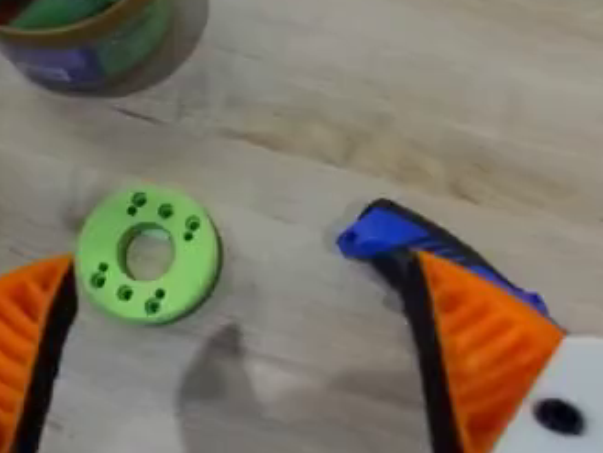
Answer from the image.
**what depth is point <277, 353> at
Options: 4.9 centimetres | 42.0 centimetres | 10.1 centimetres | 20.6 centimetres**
42.0 centimetres

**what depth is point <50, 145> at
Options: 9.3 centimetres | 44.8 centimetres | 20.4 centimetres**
44.8 centimetres

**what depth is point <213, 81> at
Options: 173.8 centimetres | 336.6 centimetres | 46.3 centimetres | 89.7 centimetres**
46.3 centimetres

